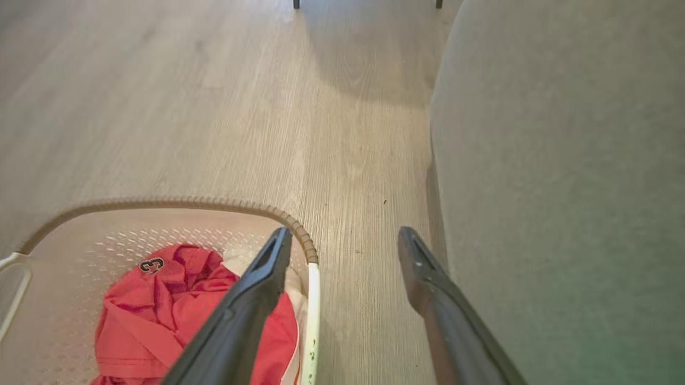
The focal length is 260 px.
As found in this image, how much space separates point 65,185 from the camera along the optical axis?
1.518 feet

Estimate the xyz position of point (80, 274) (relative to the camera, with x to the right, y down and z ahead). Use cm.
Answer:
(-29.5, 9.6, 28.4)

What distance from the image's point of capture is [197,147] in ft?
1.610

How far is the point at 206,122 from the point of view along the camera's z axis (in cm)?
52.5

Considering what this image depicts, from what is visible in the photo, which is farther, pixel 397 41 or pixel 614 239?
pixel 397 41

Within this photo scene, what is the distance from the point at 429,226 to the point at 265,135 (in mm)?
334

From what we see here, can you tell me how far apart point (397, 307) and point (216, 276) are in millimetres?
222

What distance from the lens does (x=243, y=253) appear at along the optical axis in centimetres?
29.7

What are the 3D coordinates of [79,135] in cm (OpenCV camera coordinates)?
(-55.1, -11.5, 53.3)

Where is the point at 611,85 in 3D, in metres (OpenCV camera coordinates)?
(0.107, -0.041, 0.099)

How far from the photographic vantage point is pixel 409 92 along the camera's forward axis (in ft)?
1.735

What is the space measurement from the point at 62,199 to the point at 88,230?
0.955 feet

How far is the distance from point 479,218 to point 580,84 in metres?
0.106

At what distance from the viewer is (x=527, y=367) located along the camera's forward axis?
13.1 centimetres

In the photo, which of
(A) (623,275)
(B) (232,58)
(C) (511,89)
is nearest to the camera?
(A) (623,275)

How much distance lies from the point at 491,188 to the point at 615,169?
85 millimetres

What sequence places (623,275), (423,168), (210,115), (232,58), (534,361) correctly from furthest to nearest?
(232,58) > (210,115) > (423,168) > (534,361) > (623,275)

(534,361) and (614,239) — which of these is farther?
(534,361)

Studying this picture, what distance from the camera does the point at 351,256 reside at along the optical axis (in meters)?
0.366

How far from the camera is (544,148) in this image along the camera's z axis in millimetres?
130

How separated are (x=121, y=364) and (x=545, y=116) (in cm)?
38.4

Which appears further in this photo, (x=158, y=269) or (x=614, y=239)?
(x=158, y=269)

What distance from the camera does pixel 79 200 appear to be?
1.454 ft
